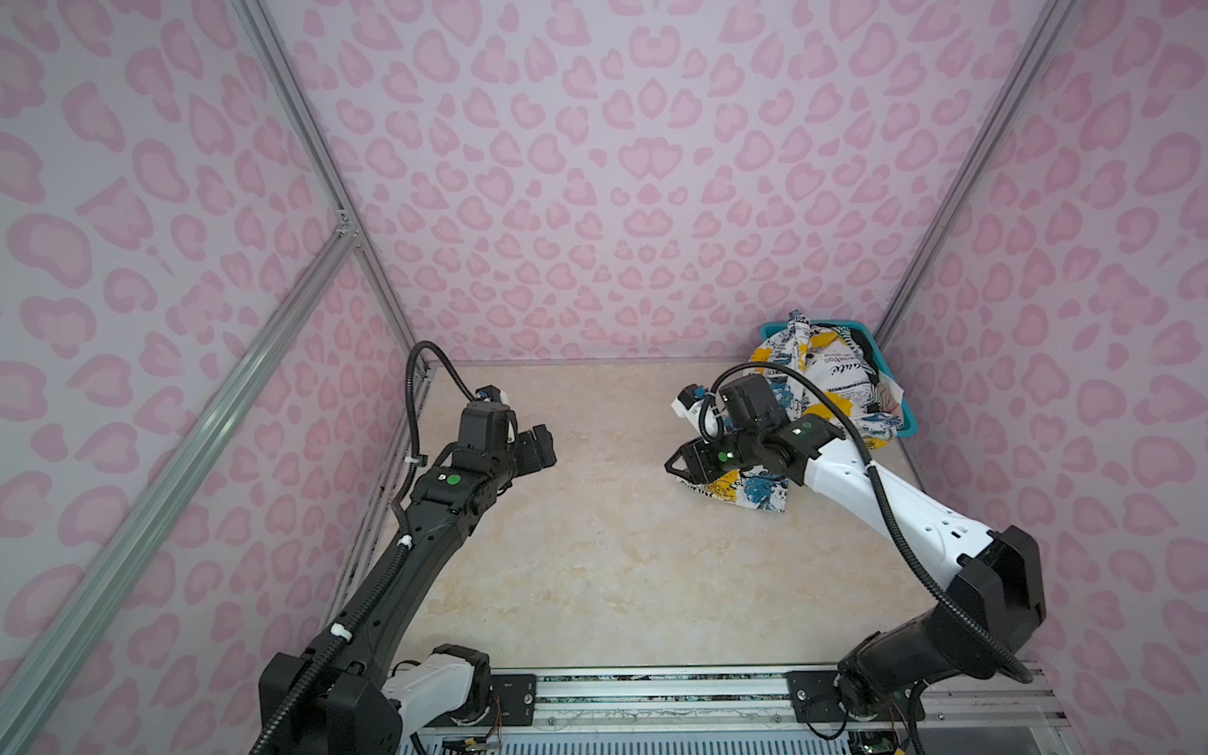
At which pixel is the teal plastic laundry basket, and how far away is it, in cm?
(767, 331), 115.6 cm
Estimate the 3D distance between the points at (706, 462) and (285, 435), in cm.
70.2
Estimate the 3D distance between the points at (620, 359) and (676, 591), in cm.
61.9
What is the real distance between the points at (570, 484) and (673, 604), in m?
0.322
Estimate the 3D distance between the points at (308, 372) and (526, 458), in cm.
46.8
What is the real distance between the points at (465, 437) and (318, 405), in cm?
47.1
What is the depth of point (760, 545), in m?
0.918
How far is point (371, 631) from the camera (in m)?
0.424
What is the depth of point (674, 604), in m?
0.846
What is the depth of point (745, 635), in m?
0.813
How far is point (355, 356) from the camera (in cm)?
99.6
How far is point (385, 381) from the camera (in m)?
1.127
